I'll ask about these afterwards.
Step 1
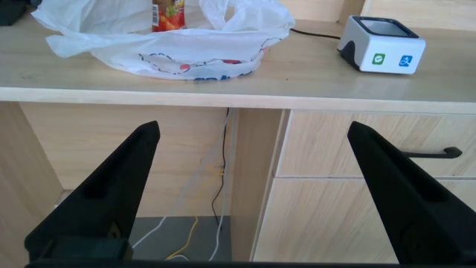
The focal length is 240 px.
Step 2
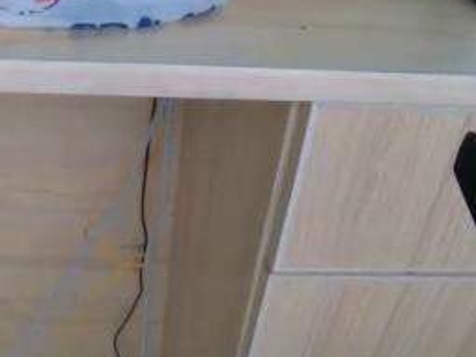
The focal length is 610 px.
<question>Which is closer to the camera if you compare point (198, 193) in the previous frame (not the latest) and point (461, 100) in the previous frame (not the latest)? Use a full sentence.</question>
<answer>Of point (198, 193) in the previous frame (not the latest) and point (461, 100) in the previous frame (not the latest), the shallower in depth is point (461, 100) in the previous frame (not the latest).</answer>
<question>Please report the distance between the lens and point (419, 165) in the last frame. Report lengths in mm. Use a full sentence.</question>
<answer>Point (419, 165) in the last frame lies at roughly 389 mm from the camera.</answer>
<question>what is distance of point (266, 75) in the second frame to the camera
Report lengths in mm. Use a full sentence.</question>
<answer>As far as I can tell, point (266, 75) in the second frame is 327 mm from the camera.</answer>
